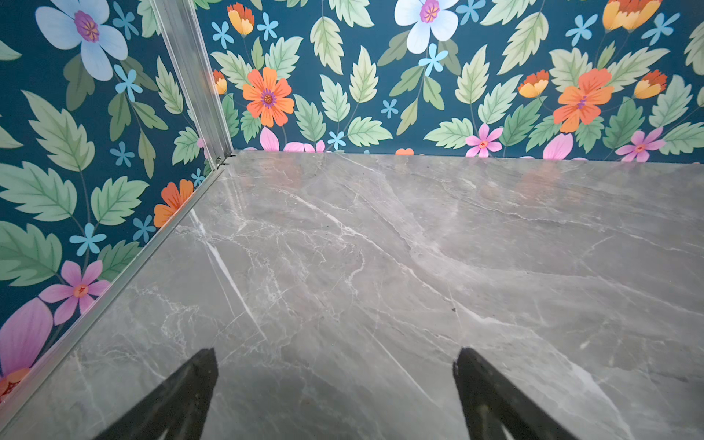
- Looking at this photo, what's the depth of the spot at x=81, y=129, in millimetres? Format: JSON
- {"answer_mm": 263}
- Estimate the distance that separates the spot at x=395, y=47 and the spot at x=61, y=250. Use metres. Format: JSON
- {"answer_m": 0.471}
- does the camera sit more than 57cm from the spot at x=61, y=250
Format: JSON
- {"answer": false}
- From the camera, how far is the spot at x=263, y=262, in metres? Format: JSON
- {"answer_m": 0.253}
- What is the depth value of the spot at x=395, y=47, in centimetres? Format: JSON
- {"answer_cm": 36.5}
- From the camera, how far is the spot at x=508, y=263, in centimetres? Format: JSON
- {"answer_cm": 24.4}
